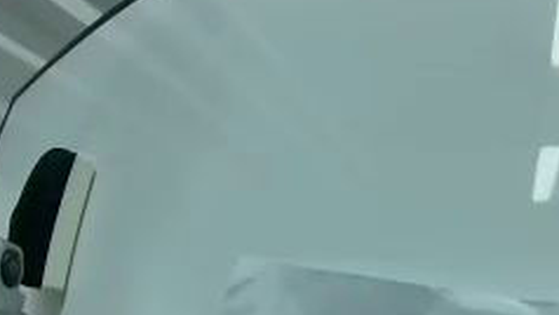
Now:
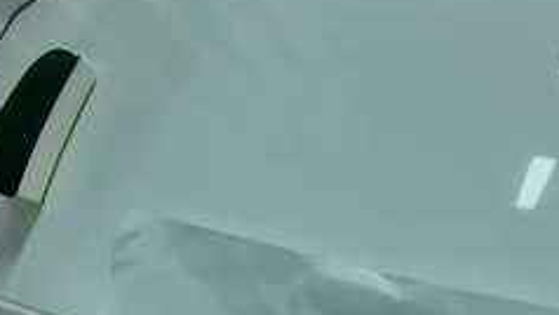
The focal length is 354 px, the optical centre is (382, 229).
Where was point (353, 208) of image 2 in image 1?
[353, 260]
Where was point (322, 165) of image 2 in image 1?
[320, 222]
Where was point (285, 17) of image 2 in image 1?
[268, 76]
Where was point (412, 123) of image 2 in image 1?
[397, 169]
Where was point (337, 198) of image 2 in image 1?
[337, 252]
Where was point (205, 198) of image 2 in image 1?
[221, 263]
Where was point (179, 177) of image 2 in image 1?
[195, 245]
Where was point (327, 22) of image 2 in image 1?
[307, 76]
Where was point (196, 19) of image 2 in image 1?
[189, 87]
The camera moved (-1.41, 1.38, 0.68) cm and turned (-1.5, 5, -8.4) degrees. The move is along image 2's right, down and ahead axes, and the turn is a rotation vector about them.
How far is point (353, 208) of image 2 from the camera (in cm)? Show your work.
In image 1: (353, 260)
Lens distortion: small
Without the rotation = (353, 260) rotated by (1.5, -5, 8.4) degrees = (318, 244)
Parallax in y = 244 - 208 = 36 px
Pixels from centre = 244 - 229 = 15 px
Depth = (focal length × move down - pixels from centre × move ahead) / parallax = (354 × 1.38 - 15 × 0.68) / 36 = (488.52 - 10.2) / 36 = 478.32 / 36 = 13.3 cm
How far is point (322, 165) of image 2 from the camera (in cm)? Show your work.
In image 1: (320, 222)
Lens distortion: small
Without the rotation = (320, 222) rotated by (1.5, -5, 8.4) degrees = (290, 201)
Parallax in y = 201 - 165 = 36 px
Pixels from centre = 201 - 229 = -28 px
Depth = (focal length × move down - pixels from centre × move ahead) / parallax = (354 × 1.38 - (-28) × 0.68) / 36 = (488.52 - (-19.04)) / 36 = 507.56 / 36 = 14.1 cm
